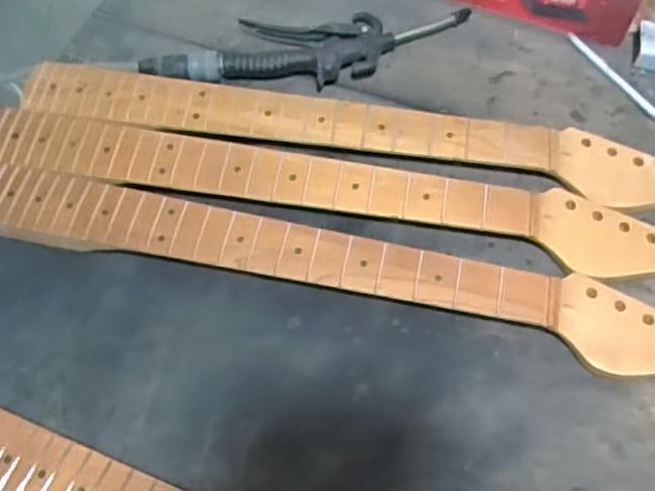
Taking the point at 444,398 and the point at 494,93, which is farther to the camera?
the point at 494,93

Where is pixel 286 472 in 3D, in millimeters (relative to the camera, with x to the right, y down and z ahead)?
(-31, 169, 504)

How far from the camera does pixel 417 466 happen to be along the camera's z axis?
0.499 m

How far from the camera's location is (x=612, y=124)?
62.9cm

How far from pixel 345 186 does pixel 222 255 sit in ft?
0.388

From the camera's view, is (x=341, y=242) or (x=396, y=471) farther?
(x=341, y=242)

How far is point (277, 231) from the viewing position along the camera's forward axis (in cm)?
55.9

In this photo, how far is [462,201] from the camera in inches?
22.23

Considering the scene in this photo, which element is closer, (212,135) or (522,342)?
(522,342)

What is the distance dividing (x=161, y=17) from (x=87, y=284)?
0.297 meters

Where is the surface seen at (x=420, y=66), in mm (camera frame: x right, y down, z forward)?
(92, -177, 661)

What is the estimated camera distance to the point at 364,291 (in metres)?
0.537

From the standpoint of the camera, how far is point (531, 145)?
0.585 metres

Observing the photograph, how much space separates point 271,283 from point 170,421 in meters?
0.133

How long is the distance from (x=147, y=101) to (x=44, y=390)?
10.45 inches

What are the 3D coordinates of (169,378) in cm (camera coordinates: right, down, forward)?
(-12.4, 10.5, 53.4)

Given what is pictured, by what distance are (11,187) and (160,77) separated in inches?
6.39

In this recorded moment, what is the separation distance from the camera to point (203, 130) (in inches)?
23.87

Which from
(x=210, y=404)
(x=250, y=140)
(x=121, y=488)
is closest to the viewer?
(x=121, y=488)

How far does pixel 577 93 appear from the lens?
0.644 meters

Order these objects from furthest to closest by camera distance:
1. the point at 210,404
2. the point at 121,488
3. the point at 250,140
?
the point at 250,140
the point at 210,404
the point at 121,488

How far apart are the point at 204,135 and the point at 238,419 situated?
25.0 cm

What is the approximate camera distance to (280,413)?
519 millimetres
